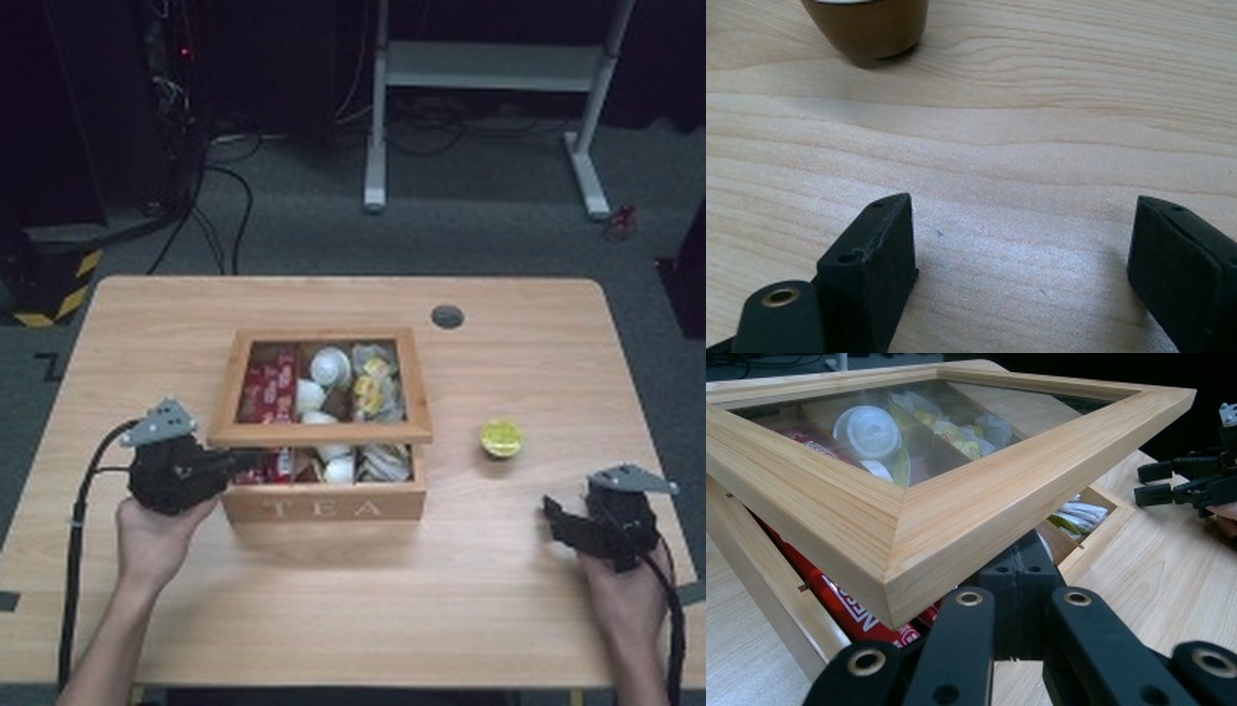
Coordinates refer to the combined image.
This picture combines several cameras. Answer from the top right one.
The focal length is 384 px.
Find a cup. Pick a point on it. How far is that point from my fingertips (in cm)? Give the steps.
Where the fingertips would meet: at (1021, 232), depth ≈ 11.2 cm
Cup: at (869, 27), depth ≈ 12.3 cm
Forward = object depth - fingertip depth = 12.3 - 11.2 = 1.1 cm
Right of the fingertips ≈ -4.8 cm
Down from the fingertips ≈ -6.6 cm
Distance = sqrt(forward^2 + right^2 + down^2) = sqrt(1.1^2 + (-4.8)^2 + (-6.6)^2) = 8.2 cm
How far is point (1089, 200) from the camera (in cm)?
11.8
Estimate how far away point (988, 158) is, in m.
0.125
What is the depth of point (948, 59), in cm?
14.8
